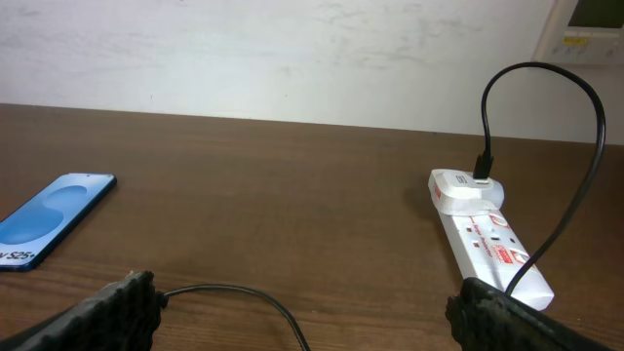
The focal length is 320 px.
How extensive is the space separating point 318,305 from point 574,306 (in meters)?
0.232

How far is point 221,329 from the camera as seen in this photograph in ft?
0.829

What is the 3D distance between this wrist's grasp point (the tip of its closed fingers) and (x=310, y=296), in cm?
20.1

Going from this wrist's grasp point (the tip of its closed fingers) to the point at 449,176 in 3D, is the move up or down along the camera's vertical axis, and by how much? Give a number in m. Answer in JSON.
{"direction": "up", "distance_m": 0.032}

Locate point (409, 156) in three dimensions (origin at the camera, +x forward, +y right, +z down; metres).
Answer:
(0.521, 0.166, -0.030)

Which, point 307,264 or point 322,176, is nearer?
point 307,264

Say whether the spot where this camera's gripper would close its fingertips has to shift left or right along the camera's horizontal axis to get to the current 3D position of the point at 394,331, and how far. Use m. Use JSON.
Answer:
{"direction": "right", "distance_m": 0.070}

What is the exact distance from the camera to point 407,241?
0.348 m

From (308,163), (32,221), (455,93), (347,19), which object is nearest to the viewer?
(32,221)

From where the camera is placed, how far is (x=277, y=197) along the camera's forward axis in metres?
0.409

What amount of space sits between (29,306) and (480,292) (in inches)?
13.43

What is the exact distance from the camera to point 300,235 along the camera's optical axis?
0.350 m

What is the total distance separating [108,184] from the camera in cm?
40.3

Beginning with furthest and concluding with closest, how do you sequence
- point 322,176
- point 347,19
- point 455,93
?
point 455,93, point 347,19, point 322,176

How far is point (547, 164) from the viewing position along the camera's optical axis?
0.522 metres

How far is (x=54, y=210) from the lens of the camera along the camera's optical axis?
355mm

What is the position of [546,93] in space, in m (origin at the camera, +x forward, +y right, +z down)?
(0.565, 0.427, -0.147)

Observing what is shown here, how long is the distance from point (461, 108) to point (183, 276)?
54.5 cm

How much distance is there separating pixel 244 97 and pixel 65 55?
13.47 inches

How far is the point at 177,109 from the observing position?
2.074 ft

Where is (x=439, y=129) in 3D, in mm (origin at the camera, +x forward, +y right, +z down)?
(615, 253, -88)

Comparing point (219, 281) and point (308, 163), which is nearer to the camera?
point (219, 281)

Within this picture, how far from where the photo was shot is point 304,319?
10.35 inches

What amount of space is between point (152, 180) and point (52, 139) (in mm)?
240

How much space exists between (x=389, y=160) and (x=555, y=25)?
13.35 inches

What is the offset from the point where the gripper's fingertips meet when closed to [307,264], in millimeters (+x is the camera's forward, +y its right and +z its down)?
(220, -2, 55)
